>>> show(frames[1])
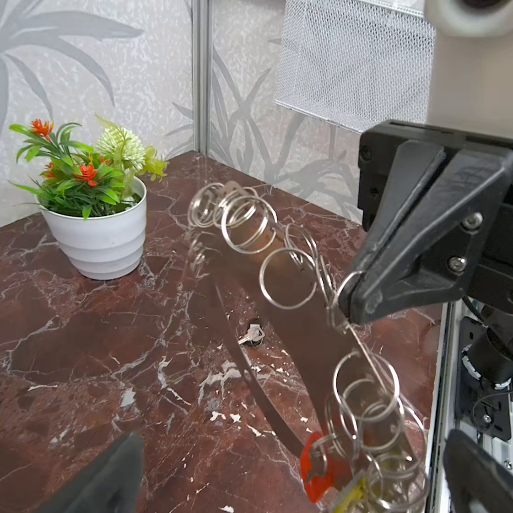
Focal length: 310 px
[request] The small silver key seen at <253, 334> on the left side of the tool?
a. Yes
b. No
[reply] a.
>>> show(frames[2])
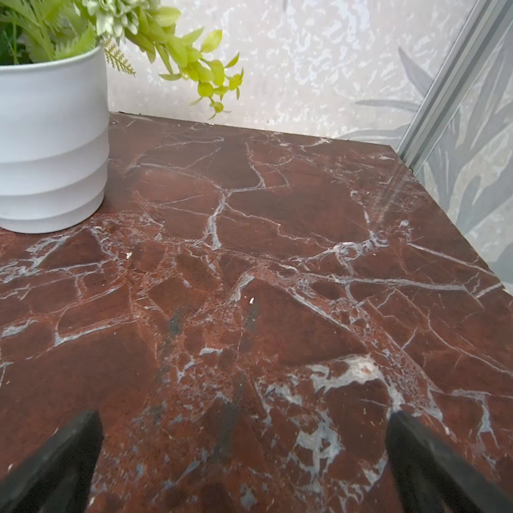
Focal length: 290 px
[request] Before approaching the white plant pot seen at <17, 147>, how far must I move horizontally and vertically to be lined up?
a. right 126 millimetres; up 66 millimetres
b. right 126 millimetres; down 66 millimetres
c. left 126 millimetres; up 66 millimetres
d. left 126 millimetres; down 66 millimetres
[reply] c.
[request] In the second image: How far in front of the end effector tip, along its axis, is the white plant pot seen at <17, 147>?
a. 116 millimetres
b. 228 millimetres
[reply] a.
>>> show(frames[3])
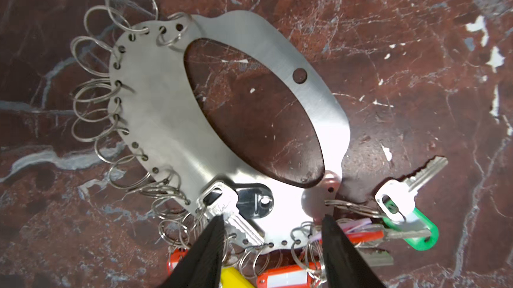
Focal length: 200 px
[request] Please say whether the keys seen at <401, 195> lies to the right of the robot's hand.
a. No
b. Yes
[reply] b.
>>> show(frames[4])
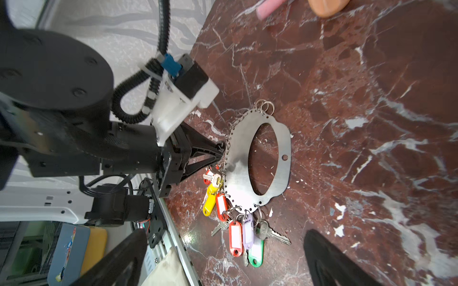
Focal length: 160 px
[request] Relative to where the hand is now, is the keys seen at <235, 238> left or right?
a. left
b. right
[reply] b.
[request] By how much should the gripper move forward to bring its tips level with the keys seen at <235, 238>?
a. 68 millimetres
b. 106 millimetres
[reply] b.
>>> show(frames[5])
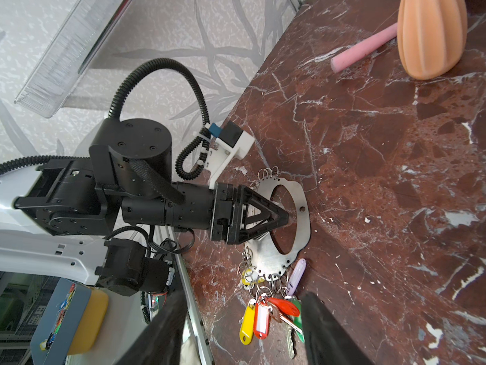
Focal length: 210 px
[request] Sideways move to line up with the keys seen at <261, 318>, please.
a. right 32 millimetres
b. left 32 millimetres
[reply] a.
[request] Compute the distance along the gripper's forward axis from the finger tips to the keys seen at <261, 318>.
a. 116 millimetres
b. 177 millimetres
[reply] a.
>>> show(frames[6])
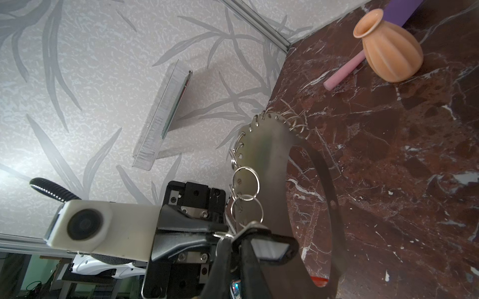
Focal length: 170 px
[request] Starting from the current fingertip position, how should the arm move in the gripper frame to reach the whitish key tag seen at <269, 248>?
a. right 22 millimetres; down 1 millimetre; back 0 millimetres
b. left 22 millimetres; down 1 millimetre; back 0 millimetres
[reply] a.
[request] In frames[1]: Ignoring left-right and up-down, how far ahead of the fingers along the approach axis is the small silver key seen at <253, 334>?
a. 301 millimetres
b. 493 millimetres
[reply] a.
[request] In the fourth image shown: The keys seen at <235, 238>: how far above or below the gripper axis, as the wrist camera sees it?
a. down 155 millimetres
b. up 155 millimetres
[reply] a.
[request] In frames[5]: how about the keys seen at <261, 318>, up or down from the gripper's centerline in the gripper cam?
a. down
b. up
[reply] a.
